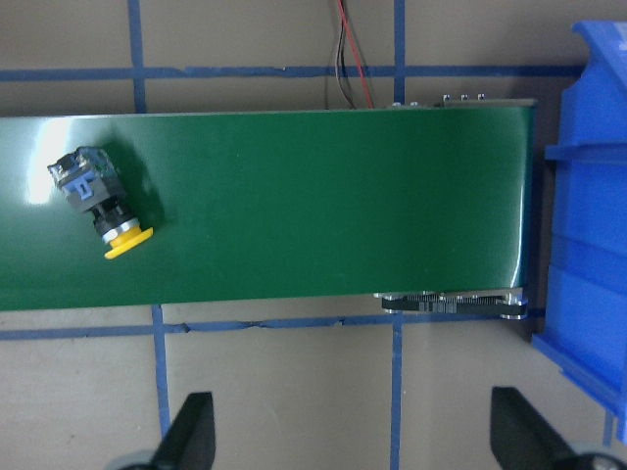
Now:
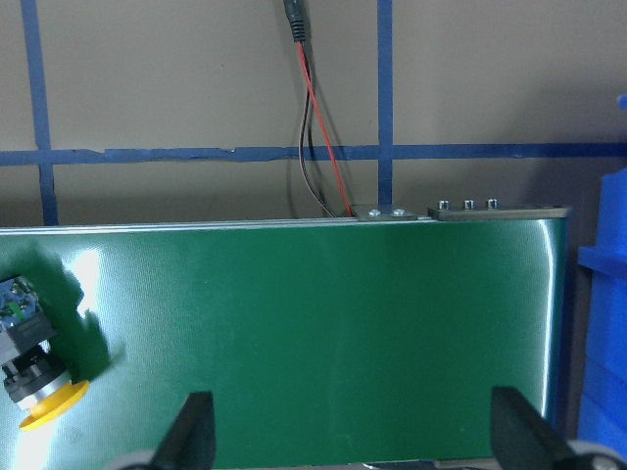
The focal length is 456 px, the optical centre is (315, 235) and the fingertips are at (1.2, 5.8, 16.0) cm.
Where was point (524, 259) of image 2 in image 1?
[504, 138]
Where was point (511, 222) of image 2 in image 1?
[495, 109]
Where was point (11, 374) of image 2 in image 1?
[99, 214]
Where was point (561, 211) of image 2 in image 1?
[531, 101]
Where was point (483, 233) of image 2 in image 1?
[473, 118]
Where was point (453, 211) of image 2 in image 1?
[453, 101]
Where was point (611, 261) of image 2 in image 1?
[570, 149]
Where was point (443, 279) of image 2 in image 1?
[443, 152]
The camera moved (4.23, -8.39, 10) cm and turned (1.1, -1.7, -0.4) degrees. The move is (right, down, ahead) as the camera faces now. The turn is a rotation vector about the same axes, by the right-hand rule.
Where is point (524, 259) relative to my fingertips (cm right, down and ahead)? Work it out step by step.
Match in image 1: (504, 138)
Lens distortion: small
Corrected for the turn = (504, 138) rotated by (-1.1, 1.7, 0.4) degrees = (520, 147)
Disparity in y = 147 − 259 = -112 px
Pixels from centre = 147 − 235 = -88 px
Depth = (focal length × move down − pixels from centre × move ahead) / disparity = (456 × (-8.39) − (-88) × 10) / (-112) = (-3825.84 − (-880)) / (-112) = -2945.84 / (-112) = 26.3 cm
Right of the camera = (x − centre x) × depth / focal length = (524 − 315) × 26.3 / 456 = 12.1 cm
Down from the camera = (y − centre y) × depth / focal length = (259 − 235) × 26.3 / 456 = 1.4 cm
From the fingertips = (right, down, depth) − fingertips = (12.1, 1.4, 26.3) − (1.2, 5.8, 16.0) = (10.9, -4.4, 10.3) cm
Would closing now pinch that exact spot? no
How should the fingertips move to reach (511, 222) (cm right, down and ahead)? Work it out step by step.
Match in image 1: (495, 109)
Lens distortion: small
Corrected for the turn = (495, 109) rotated by (-1.1, 1.7, 0.4) degrees = (511, 118)
Disparity in y = 118 − 222 = -104 px
Pixels from centre = 118 − 235 = -117 px
Depth = (focal length × move down − pixels from centre × move ahead) / disparity = (456 × (-8.39) − (-117) × 10) / (-104) = (-3825.84 − (-1170)) / (-104) = -2655.84 / (-104) = 25.5 cm
Right of the camera = (x − centre x) × depth / focal length = (511 − 315) × 25.5 / 456 = 11.0 cm
Down from the camera = (y − centre y) × depth / focal length = (222 − 235) × 25.5 / 456 = -0.7 cm
From the fingertips = (right, down, depth) − fingertips = (11.0, -0.7, 25.5) − (1.2, 5.8, 16.0) = (9.8, -6.5, 9.5) cm
Would closing now pinch that exact spot? no
